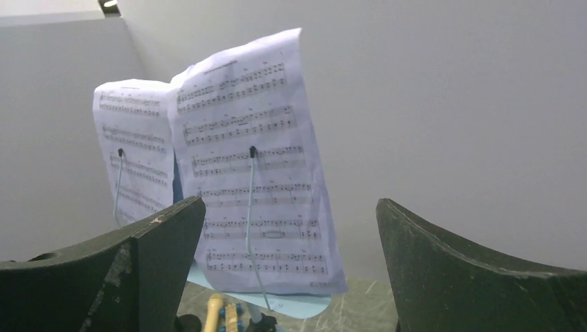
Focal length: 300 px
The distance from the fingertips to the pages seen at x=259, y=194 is 8.0 inches.
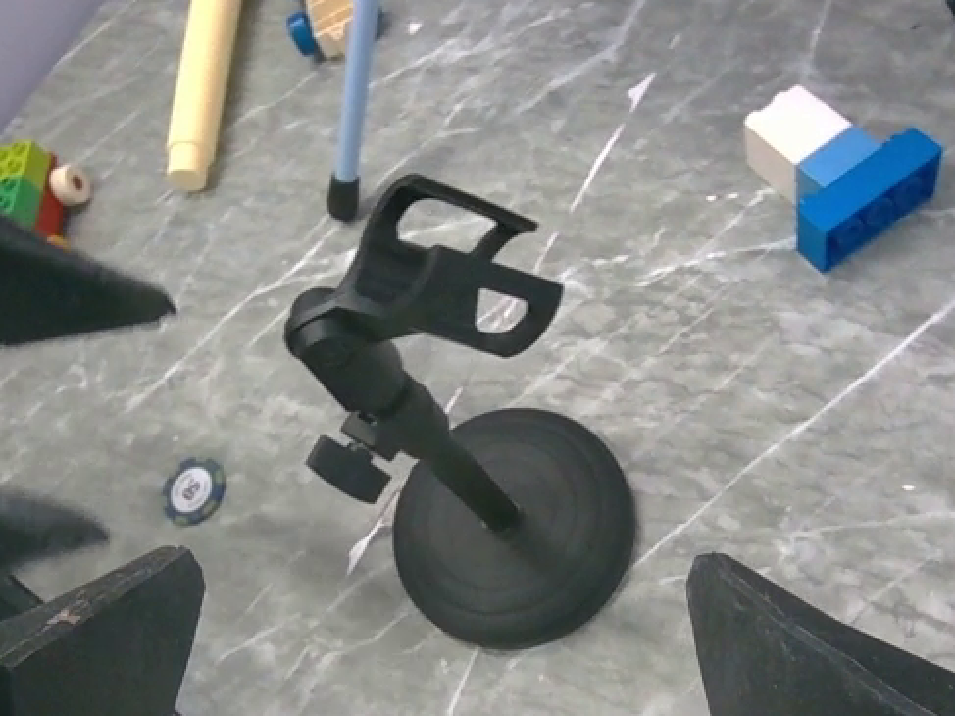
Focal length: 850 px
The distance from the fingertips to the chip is 14.1 inches.
